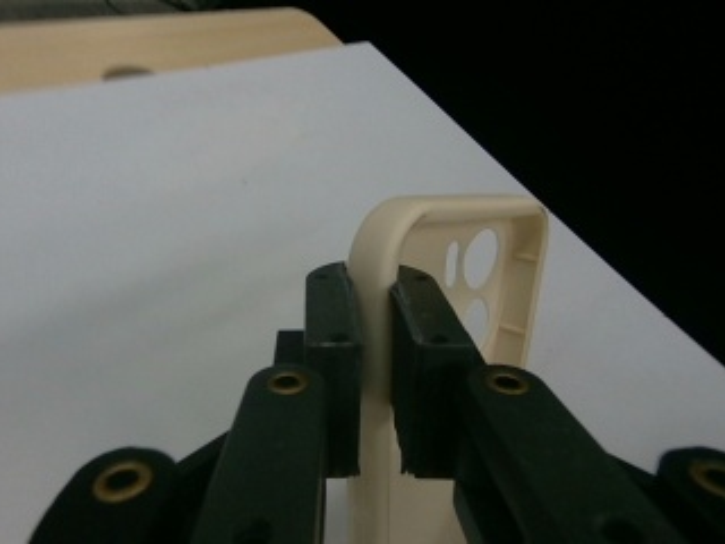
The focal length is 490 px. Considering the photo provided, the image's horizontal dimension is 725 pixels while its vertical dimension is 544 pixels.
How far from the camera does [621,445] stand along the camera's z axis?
32.3cm

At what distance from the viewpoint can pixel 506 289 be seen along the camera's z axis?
19.7 cm

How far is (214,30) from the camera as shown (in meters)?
0.45

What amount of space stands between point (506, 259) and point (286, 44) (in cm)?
38.5

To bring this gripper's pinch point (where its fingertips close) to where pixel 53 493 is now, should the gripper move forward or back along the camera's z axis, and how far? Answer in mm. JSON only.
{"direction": "forward", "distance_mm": 67}

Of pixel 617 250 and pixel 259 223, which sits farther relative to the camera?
pixel 617 250

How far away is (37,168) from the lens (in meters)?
0.26

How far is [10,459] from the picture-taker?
0.18 m

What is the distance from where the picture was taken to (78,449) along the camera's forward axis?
0.634 ft

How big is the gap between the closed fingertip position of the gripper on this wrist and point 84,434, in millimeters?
157

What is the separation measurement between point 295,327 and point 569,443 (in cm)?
22.1

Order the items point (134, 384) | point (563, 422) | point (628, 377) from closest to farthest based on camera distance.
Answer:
1. point (563, 422)
2. point (134, 384)
3. point (628, 377)

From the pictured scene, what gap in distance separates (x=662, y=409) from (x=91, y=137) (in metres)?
0.42

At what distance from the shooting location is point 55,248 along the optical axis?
0.24 m

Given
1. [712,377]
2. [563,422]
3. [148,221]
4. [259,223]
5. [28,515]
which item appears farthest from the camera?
[712,377]

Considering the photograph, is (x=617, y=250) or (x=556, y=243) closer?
(x=556, y=243)

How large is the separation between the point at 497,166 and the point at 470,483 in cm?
41.7

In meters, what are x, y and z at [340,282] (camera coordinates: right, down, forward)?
(-0.005, 0.002, 0.103)

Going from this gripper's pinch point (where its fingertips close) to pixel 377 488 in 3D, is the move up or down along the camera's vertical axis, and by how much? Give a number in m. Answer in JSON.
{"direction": "down", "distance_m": 0.040}

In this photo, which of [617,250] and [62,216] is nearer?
[62,216]

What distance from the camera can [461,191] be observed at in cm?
41.2

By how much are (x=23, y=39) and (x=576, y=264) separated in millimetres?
461

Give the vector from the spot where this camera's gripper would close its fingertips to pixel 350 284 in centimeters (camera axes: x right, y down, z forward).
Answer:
(-0.4, -0.5, -1.0)

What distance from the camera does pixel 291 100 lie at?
1.290ft

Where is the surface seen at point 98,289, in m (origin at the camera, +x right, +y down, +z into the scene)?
(-0.132, 0.009, 0.237)

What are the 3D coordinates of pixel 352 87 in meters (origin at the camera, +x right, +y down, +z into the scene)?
(-0.010, -0.165, 0.440)

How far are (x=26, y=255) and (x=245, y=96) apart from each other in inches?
8.12
